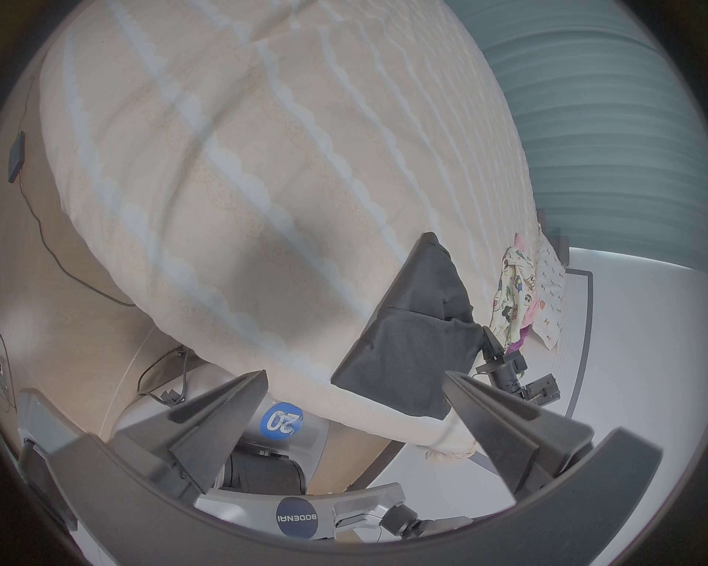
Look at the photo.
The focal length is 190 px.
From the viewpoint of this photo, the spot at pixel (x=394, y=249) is 0.205 m away.
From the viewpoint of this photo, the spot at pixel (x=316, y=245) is 0.154 m away.
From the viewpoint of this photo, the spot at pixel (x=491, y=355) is 0.347 m away.
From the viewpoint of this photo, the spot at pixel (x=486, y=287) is 0.394 m away.
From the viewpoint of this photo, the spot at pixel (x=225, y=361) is 0.126 m away.
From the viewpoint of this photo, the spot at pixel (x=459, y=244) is 0.289 m away.
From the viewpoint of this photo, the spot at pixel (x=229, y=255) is 0.118 m away.
